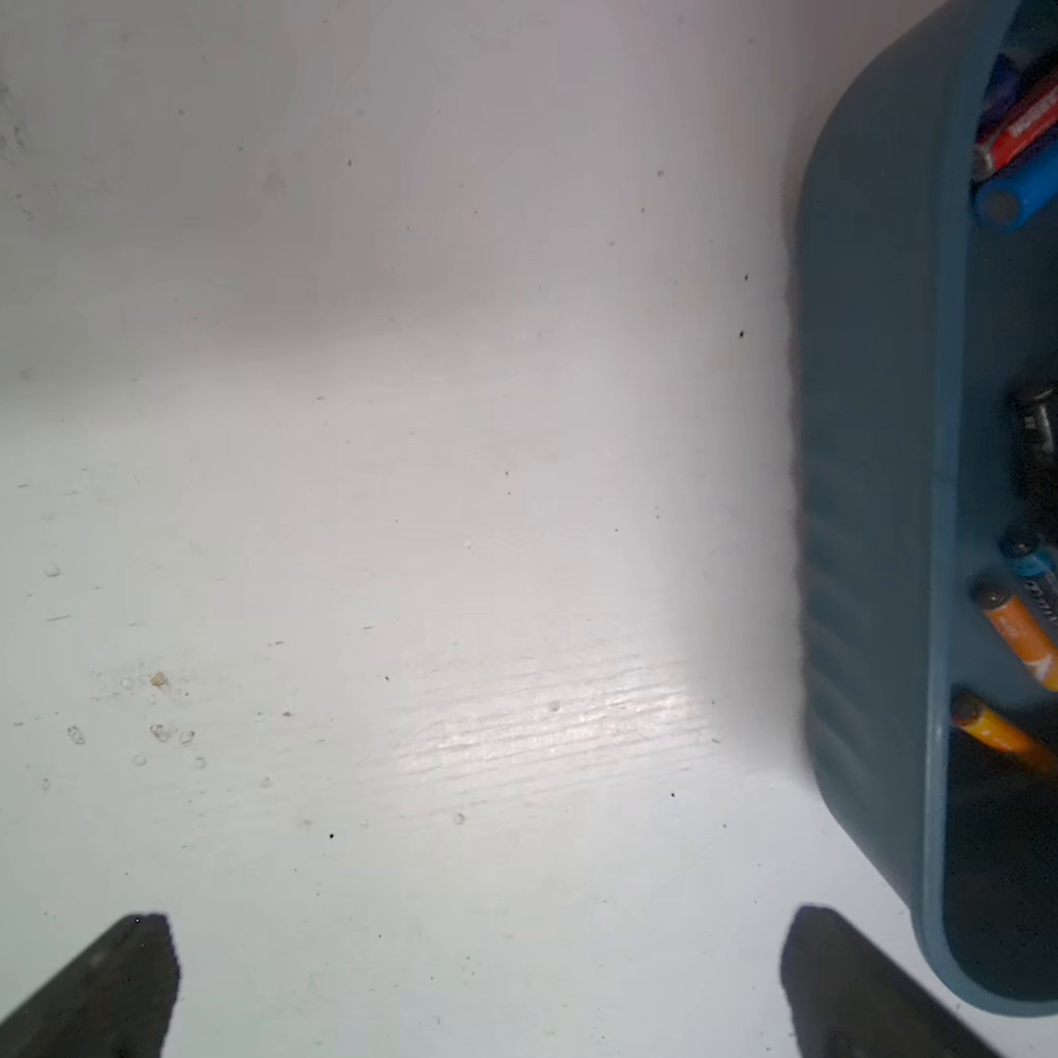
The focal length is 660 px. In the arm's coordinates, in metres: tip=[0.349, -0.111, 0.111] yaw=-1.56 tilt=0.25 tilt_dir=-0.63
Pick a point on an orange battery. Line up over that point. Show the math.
Orange battery: pixel (1006, 613)
Where the gripper would land: (434, 660)
Error right in the image ≈ 0.182 m
Error up in the image ≈ 0.006 m
Image right, in the arm's axes = (cos(yaw), sin(yaw)) = (cos(-1.56), sin(-1.56)) = (0.011, -1.000)
Image up, in the arm's axes = (-sin(yaw), cos(yaw)) = (1.000, 0.011)
Move = error right · image right + error up · image up = 0.182 · (0.011, -1.000) + 0.006 · (1.000, 0.011) = (0.008, -0.182) m
Target = tip + move = (0.349, -0.111) + (0.008, -0.182) = (0.357, -0.293) m
Distance to move = √(0.008² + (-0.182)²) = 0.182 m
Already lined up (within 0.02 m)? 0.182 ≥ 0.02, so no
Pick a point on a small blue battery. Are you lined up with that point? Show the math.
Small blue battery: pixel (1026, 185)
Where the gripper would land: (434, 660)
Error right in the image ≈ 0.151 m
Error up in the image ≈ 0.118 m
Image right, in the arm's axes = (cos(yaw), sin(yaw)) = (cos(-1.56), sin(-1.56)) = (0.011, -1.000)
Image up, in the arm's axes = (-sin(yaw), cos(yaw)) = (1.000, 0.011)
Move = error right · image right + error up · image up = 0.151 · (0.011, -1.000) + 0.118 · (1.000, 0.011) = (0.120, -0.150) m
Target = tip + move = (0.349, -0.111) + (0.120, -0.150) = (0.469, -0.261) m
Distance to move = √(0.120² + (-0.150)²) = 0.192 m
Lined up (within 0.02 m)? 0.192 ≥ 0.02, so no
